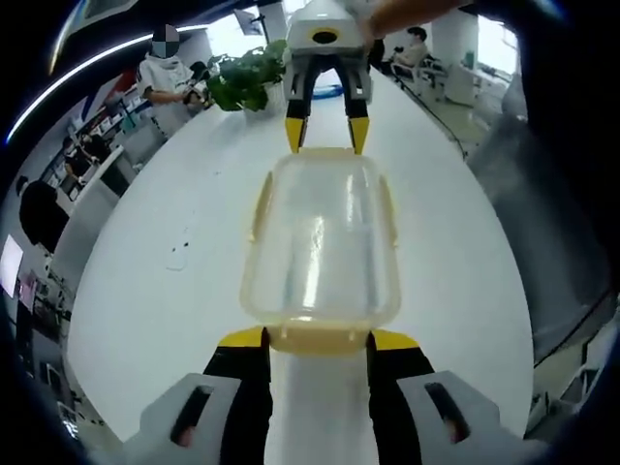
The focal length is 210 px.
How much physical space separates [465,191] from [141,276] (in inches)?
26.78

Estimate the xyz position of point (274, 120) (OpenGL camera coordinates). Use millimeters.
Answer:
(-138, 373, -605)

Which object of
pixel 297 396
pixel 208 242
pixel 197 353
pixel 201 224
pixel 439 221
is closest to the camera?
pixel 297 396

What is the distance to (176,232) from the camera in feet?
1.185

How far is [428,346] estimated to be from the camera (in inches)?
7.43

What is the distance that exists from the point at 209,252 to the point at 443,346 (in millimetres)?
376

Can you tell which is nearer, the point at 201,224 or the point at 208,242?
the point at 208,242

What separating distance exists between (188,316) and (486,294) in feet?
1.451

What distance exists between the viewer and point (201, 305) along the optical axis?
0.261 meters

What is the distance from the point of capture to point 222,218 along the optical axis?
0.360 meters

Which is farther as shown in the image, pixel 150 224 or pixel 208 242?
pixel 150 224

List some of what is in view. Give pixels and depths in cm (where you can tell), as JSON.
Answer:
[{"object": "clear plastic container", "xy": [320, 242]}, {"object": "potted plant", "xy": [242, 77], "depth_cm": 46.8}, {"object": "white table", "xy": [155, 320], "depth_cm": 24.9}, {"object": "person", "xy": [170, 73]}]

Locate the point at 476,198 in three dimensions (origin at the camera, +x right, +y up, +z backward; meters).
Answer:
(0.308, 0.065, -0.301)

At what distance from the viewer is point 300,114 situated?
7.77 inches

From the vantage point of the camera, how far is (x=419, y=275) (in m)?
0.244

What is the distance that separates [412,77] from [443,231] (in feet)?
9.360

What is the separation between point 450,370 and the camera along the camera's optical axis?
0.162m

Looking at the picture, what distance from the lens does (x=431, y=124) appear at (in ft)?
1.570
